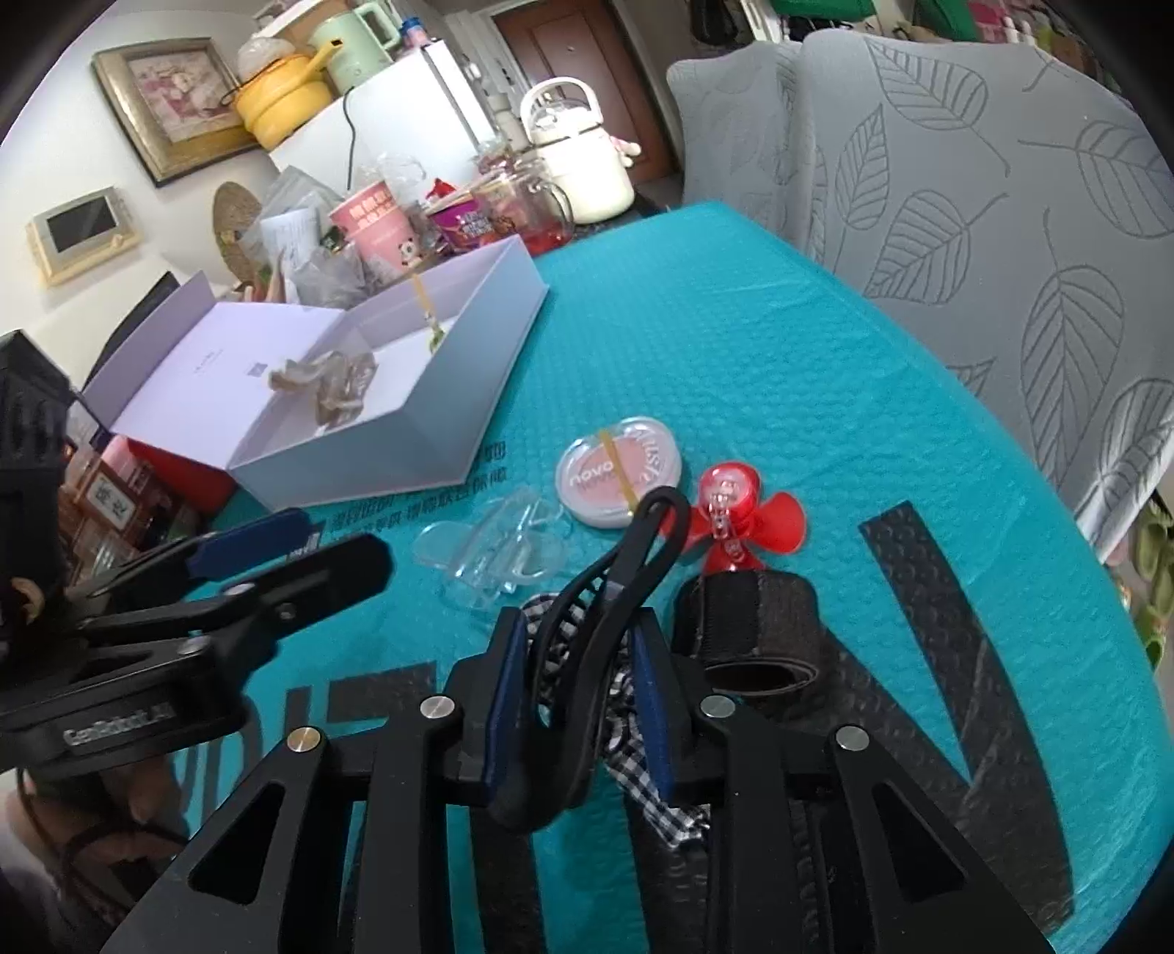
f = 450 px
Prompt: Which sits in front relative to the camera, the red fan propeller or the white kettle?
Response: Checking the red fan propeller against the white kettle, the one with less depth is the red fan propeller.

